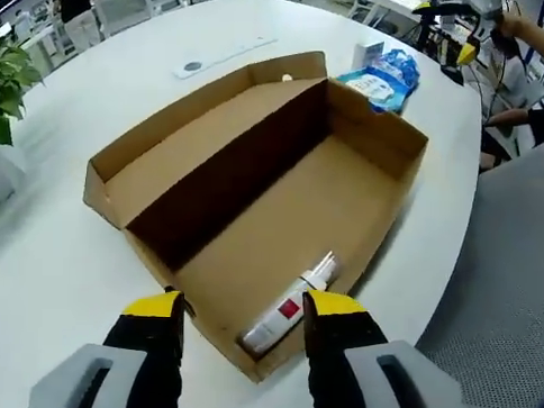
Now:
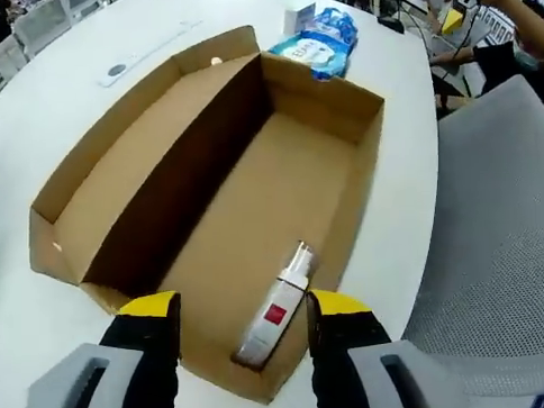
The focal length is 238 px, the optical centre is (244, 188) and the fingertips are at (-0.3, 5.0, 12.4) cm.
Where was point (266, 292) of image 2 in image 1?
[287, 287]
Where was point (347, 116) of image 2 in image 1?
[394, 150]
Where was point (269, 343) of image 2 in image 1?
[275, 334]
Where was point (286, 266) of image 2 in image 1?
[310, 269]
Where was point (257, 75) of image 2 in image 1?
[321, 98]
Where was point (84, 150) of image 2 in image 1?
[150, 128]
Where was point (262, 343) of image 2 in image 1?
[269, 333]
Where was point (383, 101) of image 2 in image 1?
[427, 141]
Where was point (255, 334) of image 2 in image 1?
[265, 323]
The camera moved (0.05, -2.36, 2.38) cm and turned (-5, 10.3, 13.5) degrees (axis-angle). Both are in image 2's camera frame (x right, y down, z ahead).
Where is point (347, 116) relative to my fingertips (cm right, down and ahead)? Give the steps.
In image 1: (394, 150)
Lens distortion: too large to triangulate
Depth ≈ 25.7 cm
Right of the camera ≈ 12.3 cm
Down from the camera ≈ -8.6 cm
Offset = (right, down, depth) − fingertips = (12.3, -8.6, 25.7) − (-0.3, 5.0, 12.4) = (12.6, -13.6, 13.3) cm
Is that point where the fingertips would close? no
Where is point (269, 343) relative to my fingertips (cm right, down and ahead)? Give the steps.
In image 1: (275, 334)
Lens distortion: too large to triangulate
Depth ≈ 16.5 cm
Right of the camera ≈ 2.0 cm
Down from the camera ≈ 12.8 cm
Offset = (right, down, depth) − fingertips = (2.0, 12.8, 16.5) − (-0.3, 5.0, 12.4) = (2.3, 7.8, 4.1) cm
Is that point where the fingertips would close? no
